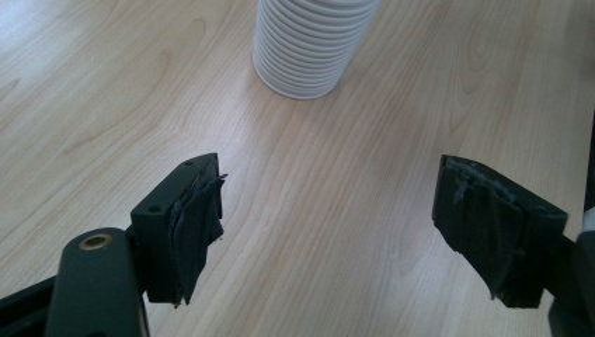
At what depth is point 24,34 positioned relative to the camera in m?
0.209

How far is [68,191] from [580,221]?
0.373 m

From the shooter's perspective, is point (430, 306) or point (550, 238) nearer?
point (550, 238)

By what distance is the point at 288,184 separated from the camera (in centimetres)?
20.8

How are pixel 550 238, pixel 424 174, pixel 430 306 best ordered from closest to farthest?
pixel 550 238
pixel 430 306
pixel 424 174

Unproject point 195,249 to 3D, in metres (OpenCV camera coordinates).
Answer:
(-0.027, 0.021, 0.081)

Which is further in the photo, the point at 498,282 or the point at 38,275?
the point at 38,275

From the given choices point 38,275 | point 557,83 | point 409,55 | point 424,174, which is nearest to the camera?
point 38,275

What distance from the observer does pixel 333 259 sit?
0.196 m

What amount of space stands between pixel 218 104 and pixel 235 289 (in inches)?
4.95

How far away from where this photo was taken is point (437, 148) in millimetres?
243

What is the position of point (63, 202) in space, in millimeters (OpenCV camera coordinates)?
(-137, 20, 177)

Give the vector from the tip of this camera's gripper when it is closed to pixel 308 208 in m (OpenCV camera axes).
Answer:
(-0.003, 0.025, 0.093)

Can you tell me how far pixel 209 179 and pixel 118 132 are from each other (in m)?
0.146

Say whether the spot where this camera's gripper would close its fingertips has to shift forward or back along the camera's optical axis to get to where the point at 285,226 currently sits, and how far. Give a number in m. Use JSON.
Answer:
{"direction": "forward", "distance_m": 0.085}

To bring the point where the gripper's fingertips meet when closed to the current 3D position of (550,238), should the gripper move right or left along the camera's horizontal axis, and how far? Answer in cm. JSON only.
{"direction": "right", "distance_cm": 3.7}

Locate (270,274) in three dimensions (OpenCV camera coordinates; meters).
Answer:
(-0.017, 0.064, 0.185)

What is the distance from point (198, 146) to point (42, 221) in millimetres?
96

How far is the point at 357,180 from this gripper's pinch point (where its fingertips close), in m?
0.112

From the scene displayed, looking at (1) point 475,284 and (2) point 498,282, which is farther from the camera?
(1) point 475,284

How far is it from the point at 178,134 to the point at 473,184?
182 millimetres

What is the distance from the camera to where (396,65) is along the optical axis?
26.6 cm

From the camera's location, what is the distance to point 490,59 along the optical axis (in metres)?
0.292

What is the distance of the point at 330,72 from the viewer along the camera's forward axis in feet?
0.694

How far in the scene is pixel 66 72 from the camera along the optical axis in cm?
20.5

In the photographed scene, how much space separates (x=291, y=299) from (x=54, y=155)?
0.169 metres

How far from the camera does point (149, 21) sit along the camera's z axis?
23.2 centimetres
